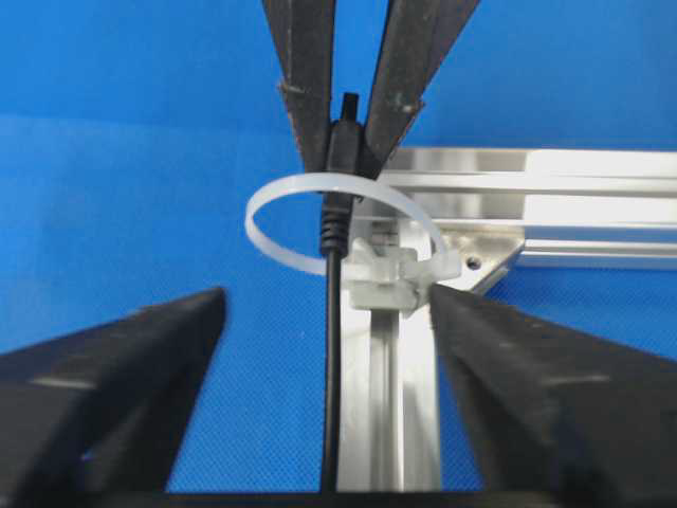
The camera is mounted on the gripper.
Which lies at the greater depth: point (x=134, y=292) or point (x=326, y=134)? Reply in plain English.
Farther: point (x=134, y=292)
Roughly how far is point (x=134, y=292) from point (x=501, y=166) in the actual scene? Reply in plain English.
Around 128 mm, point to point.
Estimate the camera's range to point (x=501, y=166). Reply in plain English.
Approximately 216 mm.
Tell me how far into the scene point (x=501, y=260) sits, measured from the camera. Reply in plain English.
Close to 206 mm.
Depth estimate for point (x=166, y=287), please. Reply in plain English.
Somewhere near 233 mm.
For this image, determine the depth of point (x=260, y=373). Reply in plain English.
Approximately 218 mm.
